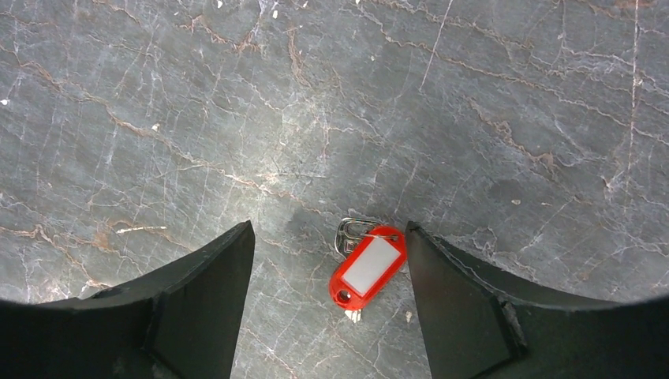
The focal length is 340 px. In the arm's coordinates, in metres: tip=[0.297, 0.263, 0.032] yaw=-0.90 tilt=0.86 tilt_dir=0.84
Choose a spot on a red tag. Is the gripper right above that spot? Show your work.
Red tag: at (375, 260)
Spot straight below the gripper: (338, 222)
Offset right in the picture ~ 0.020 m
Offset up in the picture ~ -0.017 m
Picture right, in the arm's axes = (cos(yaw), sin(yaw)) = (cos(-0.90), sin(-0.90)) = (0.622, -0.783)
Picture up, in the arm's axes = (-sin(yaw), cos(yaw)) = (0.783, 0.622)
Move = offset right * picture right + offset up * picture up = 0.020 * (0.622, -0.783) + (-0.017) * (0.783, 0.622) = (-0.001, -0.026) m
Goal = tip + move = (0.297, 0.263) + (-0.001, -0.026) = (0.296, 0.237) m
Length of the move = sqrt((-0.001)**2 + (-0.026)**2) = 0.026 m
Lined up (within 0.02 m)? 0.026 >= 0.02, so no
